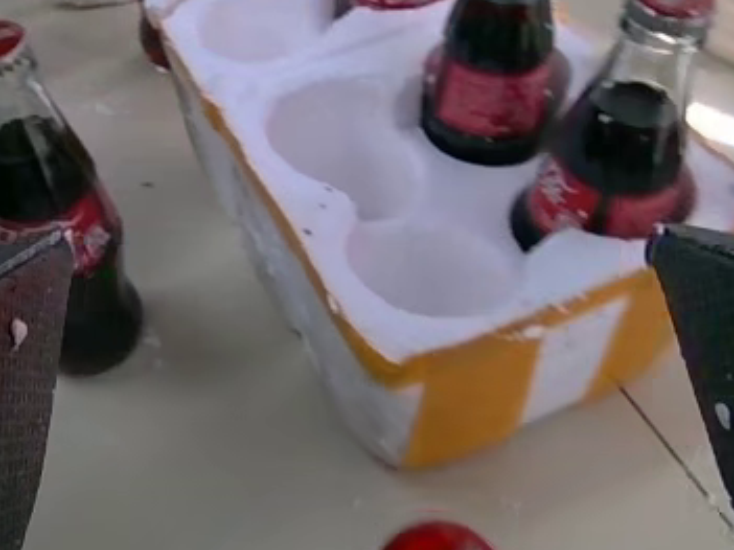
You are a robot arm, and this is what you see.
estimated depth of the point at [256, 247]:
40 cm
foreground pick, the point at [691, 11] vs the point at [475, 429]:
the point at [691, 11]
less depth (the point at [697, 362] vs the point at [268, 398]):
the point at [697, 362]
